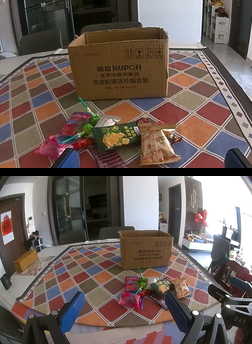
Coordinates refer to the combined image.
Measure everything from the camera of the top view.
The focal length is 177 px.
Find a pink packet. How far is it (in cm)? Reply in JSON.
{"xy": [53, 147], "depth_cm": 26.5}
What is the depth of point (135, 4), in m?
1.45
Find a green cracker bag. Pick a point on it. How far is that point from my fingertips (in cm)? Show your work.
Where the fingertips would meet: at (153, 145), depth ≈ 12.9 cm
Green cracker bag: at (115, 135), depth ≈ 29.6 cm
Forward = object depth - fingertip depth = 29.6 - 12.9 = 16.7 cm
Right of the fingertips ≈ -6.4 cm
Down from the fingertips ≈ 3.1 cm
Distance = √(forward² + right² + down²) = √(16.7² + (-6.4)² + 3.1²) = 18.2 cm
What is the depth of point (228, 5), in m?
3.17
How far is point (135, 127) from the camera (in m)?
0.33
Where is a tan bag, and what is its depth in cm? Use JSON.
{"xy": [157, 144], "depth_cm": 27.4}
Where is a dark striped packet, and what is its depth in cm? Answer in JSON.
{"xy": [111, 162], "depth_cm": 26.7}
